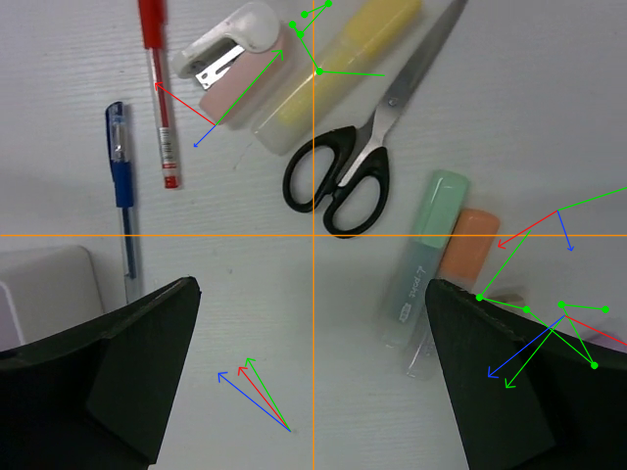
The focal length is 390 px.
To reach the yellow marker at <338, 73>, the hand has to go right.
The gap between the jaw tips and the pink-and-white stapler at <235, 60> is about 14 centimeters.
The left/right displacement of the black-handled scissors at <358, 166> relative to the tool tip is 3 centimeters to the right.
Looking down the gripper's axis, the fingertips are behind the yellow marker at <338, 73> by 13 centimeters.
